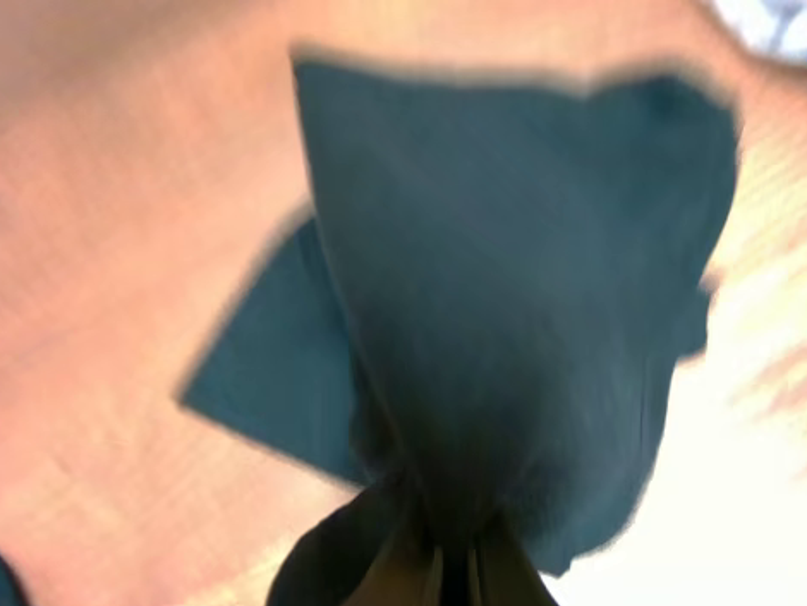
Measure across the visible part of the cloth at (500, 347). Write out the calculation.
Actual size: about 27.4 cm
Opposite edges: (281, 334), (677, 358)
Size in pixels = sqrt((677 - 281)^2 + (358 - 334)^2) = 397 px
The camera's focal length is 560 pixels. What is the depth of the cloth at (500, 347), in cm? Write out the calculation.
Distance = focal length * actual size / size in pixels = 560 * 27.4 / 397 = 38.6 cm
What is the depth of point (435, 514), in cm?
7.8
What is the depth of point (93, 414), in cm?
37.9
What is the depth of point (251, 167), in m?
0.406
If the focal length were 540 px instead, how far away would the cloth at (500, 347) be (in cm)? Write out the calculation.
Distance = focal length * actual size / size in pixels = 540 * 27.4 / 397 = 37.3 cm
